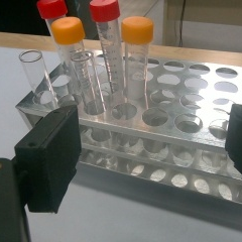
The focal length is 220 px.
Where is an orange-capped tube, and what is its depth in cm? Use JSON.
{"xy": [137, 30], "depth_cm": 13.5}
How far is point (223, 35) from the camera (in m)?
2.010
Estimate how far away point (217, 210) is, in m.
0.179
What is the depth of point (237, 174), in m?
0.152
